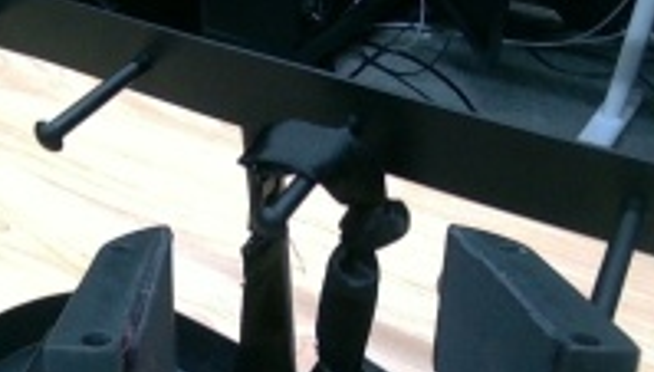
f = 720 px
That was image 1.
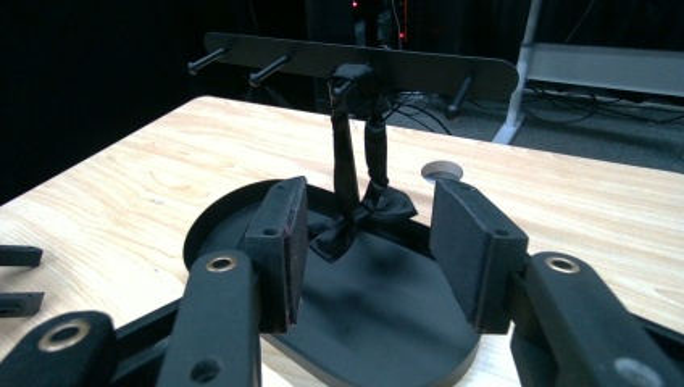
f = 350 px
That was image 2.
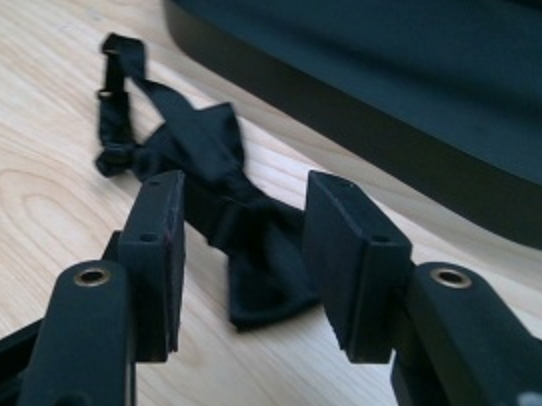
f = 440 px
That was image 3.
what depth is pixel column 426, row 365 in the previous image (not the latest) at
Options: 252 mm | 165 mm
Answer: 252 mm
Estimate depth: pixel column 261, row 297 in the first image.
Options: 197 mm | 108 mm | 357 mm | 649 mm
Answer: 197 mm
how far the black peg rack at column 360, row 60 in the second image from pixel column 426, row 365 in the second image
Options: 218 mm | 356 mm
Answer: 218 mm
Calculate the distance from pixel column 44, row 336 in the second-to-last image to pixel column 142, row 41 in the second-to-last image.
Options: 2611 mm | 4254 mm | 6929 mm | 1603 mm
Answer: 1603 mm
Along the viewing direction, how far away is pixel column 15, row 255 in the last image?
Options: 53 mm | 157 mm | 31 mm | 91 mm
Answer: 157 mm
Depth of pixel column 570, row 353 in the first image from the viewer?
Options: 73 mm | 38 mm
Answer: 73 mm
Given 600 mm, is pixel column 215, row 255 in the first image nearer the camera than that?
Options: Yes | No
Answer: Yes
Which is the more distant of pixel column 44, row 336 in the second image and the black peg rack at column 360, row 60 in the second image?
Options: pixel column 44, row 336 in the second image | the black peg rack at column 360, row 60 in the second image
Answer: the black peg rack at column 360, row 60 in the second image
